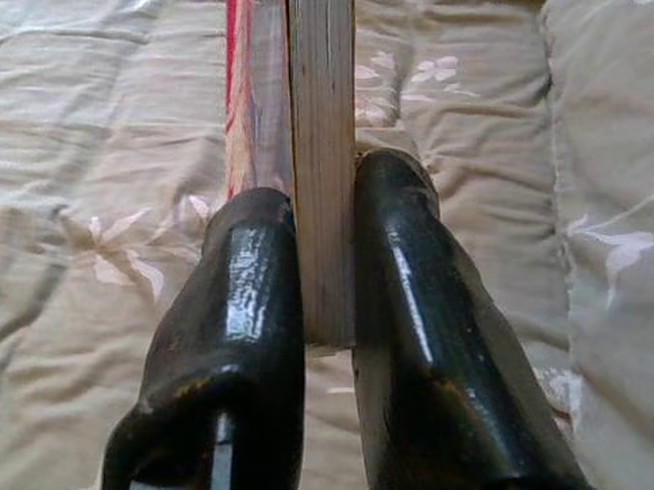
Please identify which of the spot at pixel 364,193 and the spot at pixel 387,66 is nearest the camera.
The spot at pixel 364,193.
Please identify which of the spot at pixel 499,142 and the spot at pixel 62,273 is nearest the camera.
The spot at pixel 62,273.
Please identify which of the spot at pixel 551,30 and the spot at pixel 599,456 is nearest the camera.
The spot at pixel 599,456.
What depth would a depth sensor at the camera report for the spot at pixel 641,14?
43.3 centimeters.
